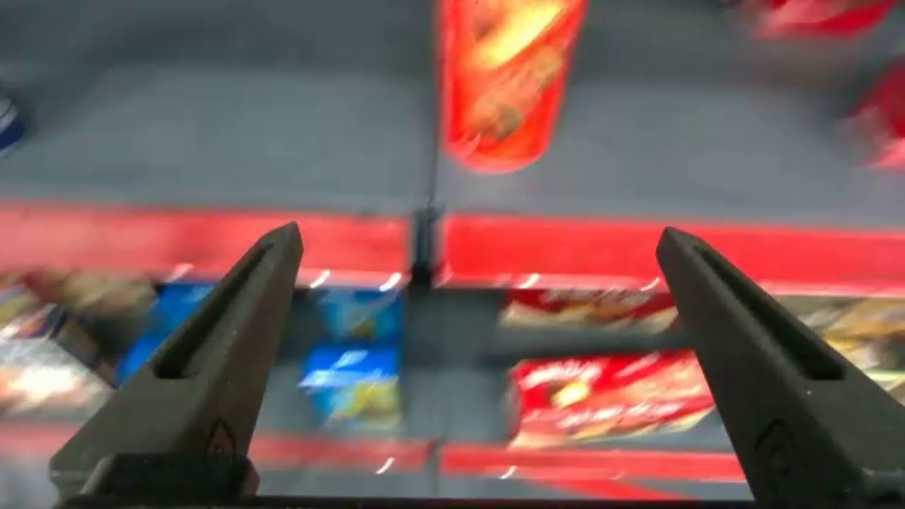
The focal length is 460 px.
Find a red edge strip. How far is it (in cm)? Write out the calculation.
Pixel: (161, 242)
Opposite edges: (203, 278), (206, 210)
Size in the image = √((206 − 203)² + (278 − 210)²) = 68 px
Real size ≈ 3.9 cm
Depth = focal length × real size / size in the image = 460 × 3.9 / 68 = 26.4 cm
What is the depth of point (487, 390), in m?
0.549
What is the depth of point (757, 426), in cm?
8.4
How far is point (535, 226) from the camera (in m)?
0.247
